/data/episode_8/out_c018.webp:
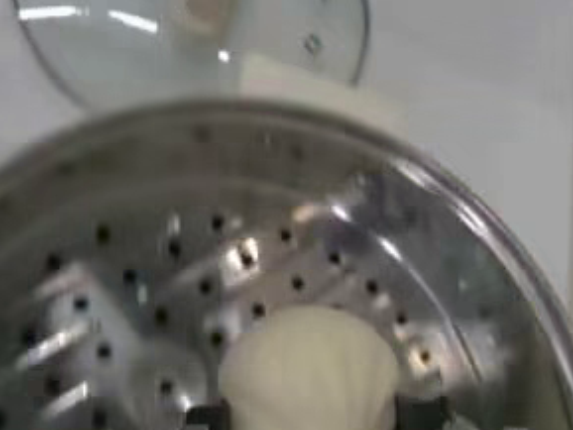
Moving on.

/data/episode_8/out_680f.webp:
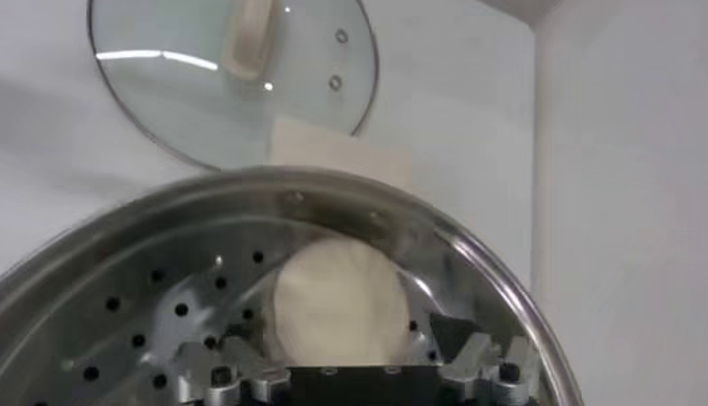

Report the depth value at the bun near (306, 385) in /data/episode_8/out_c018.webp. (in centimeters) approximately 23.0 cm
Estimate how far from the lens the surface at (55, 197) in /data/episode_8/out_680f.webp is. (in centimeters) approximately 34.5 cm
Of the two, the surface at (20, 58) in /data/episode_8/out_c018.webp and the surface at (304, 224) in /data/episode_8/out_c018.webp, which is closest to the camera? the surface at (304, 224) in /data/episode_8/out_c018.webp
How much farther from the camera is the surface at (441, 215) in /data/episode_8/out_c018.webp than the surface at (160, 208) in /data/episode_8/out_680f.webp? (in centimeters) 9.0 cm
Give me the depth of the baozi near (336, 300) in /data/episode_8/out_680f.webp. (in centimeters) approximately 22.2 cm
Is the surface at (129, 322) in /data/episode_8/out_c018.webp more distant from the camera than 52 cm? no
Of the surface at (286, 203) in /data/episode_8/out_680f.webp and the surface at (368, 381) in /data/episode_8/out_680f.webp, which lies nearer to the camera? the surface at (368, 381) in /data/episode_8/out_680f.webp
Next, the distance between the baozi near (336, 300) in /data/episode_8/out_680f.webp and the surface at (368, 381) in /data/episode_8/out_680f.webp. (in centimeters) approximately 7.5 cm
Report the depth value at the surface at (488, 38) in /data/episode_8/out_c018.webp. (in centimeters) approximately 62.0 cm
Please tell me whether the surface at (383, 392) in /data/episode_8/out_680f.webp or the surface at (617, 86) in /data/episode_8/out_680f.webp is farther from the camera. the surface at (617, 86) in /data/episode_8/out_680f.webp
